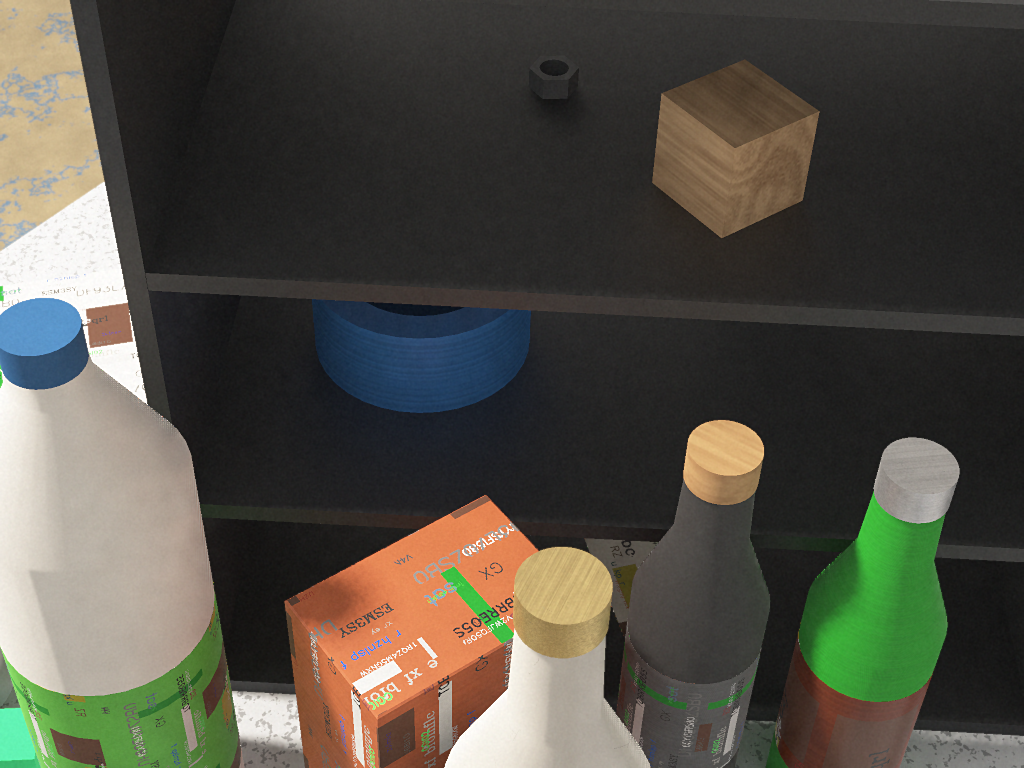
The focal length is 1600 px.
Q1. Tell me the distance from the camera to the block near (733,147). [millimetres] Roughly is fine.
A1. 613 millimetres

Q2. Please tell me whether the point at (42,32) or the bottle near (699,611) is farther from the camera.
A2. the point at (42,32)

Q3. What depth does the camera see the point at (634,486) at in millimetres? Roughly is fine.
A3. 728 millimetres

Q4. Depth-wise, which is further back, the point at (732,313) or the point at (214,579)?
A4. the point at (214,579)

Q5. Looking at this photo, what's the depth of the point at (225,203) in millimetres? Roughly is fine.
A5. 652 millimetres

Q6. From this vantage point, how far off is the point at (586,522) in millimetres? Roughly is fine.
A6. 712 millimetres

